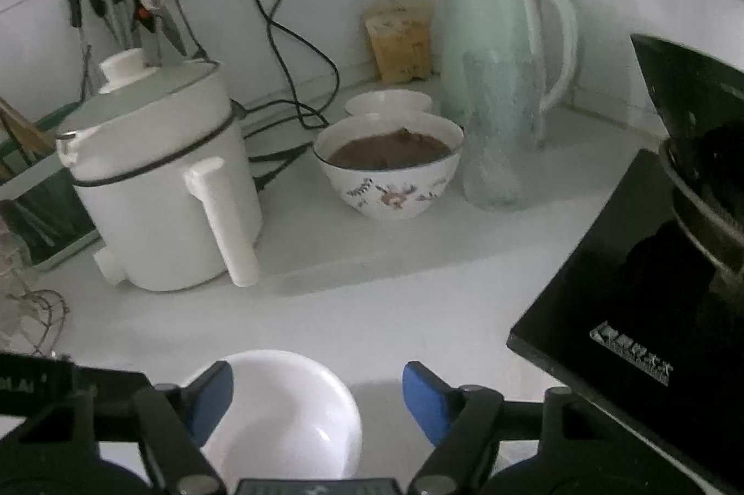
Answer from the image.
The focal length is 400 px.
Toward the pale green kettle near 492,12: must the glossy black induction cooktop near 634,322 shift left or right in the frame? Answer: left
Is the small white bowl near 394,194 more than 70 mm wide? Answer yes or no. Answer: yes
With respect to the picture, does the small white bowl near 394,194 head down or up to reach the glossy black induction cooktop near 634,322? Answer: down
